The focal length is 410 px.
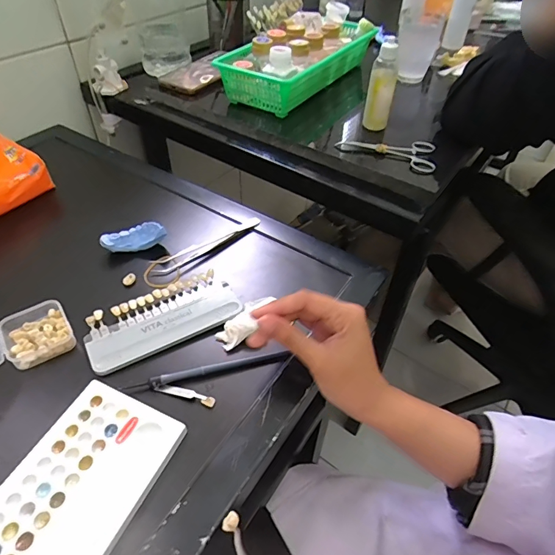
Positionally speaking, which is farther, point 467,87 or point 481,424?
point 467,87

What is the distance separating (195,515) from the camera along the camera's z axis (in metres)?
0.288

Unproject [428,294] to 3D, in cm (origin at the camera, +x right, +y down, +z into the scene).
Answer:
(49.6, 5.7, 134.0)

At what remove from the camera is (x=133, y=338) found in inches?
15.13

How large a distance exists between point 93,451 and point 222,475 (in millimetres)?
100

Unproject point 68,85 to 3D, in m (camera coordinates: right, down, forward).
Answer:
(-0.347, -0.319, 0.676)

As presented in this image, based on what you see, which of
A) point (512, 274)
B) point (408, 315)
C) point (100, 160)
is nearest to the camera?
point (100, 160)

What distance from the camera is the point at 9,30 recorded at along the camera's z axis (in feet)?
2.018

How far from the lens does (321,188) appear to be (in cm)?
49.6

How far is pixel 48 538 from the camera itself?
0.891 ft

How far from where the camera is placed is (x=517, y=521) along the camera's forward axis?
31.2 centimetres

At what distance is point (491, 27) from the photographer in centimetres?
90.4

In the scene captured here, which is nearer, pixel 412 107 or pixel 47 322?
pixel 47 322

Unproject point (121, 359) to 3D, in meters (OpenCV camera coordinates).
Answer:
(-0.142, 0.074, 0.369)

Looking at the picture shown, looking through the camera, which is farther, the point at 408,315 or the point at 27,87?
the point at 408,315

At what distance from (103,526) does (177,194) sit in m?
0.391

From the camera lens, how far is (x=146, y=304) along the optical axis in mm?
413

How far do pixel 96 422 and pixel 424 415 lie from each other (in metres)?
0.264

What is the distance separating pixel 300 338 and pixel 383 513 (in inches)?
8.13

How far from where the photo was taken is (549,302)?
1.998 ft

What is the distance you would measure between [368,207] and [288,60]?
24.1cm

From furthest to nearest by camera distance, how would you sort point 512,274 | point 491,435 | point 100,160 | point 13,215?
point 512,274, point 100,160, point 13,215, point 491,435

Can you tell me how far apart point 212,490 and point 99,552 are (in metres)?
0.081
